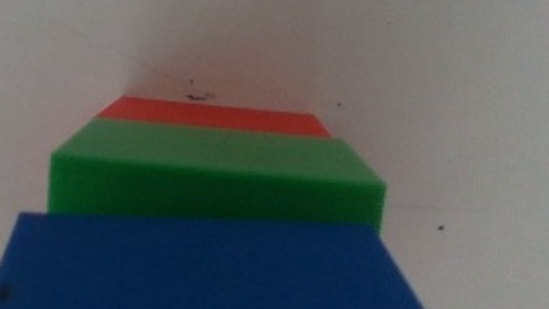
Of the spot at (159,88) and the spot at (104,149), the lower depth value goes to the spot at (104,149).
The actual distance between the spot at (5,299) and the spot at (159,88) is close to 0.128 m.
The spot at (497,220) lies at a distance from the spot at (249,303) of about 0.139 m.
